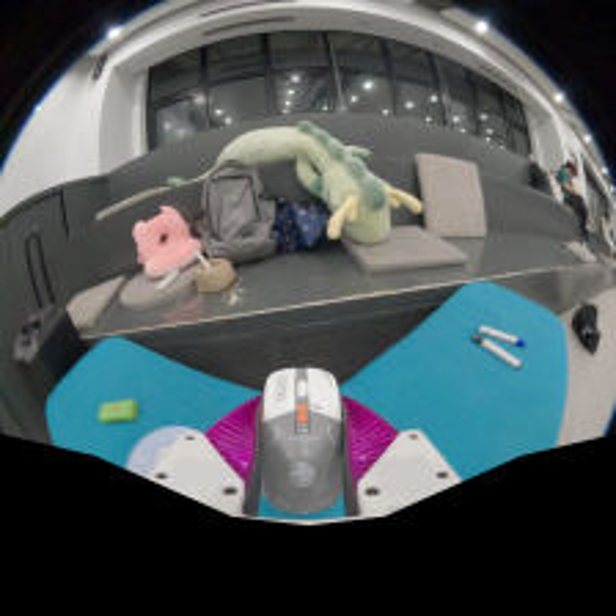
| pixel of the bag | 240,210 |
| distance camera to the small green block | 32 cm |
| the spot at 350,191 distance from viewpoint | 78 cm |
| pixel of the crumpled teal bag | no crumpled teal bag visible |
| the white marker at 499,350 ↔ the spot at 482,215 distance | 113 cm |
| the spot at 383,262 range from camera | 77 cm |
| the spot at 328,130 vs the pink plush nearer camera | the pink plush |
